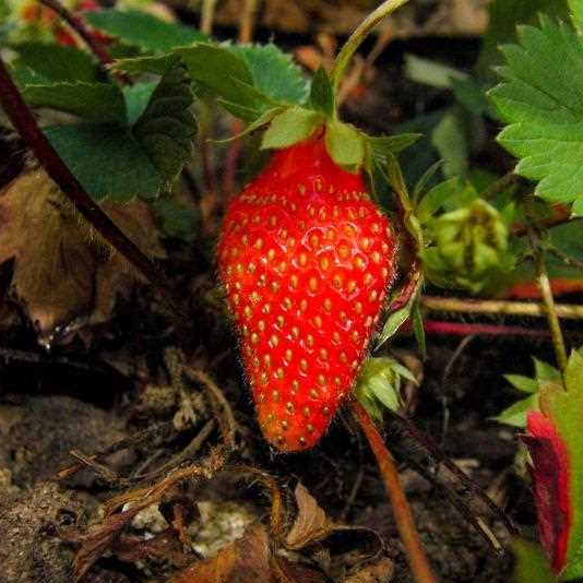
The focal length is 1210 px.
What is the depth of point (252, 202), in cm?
16.0
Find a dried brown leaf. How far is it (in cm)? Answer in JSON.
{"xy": [64, 253], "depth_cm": 17.2}
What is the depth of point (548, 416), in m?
0.150
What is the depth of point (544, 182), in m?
0.161
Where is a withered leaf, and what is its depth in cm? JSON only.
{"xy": [307, 521], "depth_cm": 15.7}
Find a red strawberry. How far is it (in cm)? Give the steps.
Location: (305, 286)
Opposite edges: (294, 450), (309, 140)
Size in the image = √((309 − 294)² + (450 − 140)²) = 310 px
Actual size ≈ 4.0 cm
Distance from the camera = focal length × actual size ÷ size in the image = 1210 × 4.0 ÷ 310 = 15.6 cm
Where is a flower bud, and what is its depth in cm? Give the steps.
Location: (467, 247)
Opposite edges: (443, 287), (491, 205)
Size in the image = √((491 − 443)² + (287 − 205)²) = 95 px
Actual size ≈ 1.1 cm
Distance from the camera = focal length × actual size ÷ size in the image = 1210 × 1.1 ÷ 95 = 14.0 cm
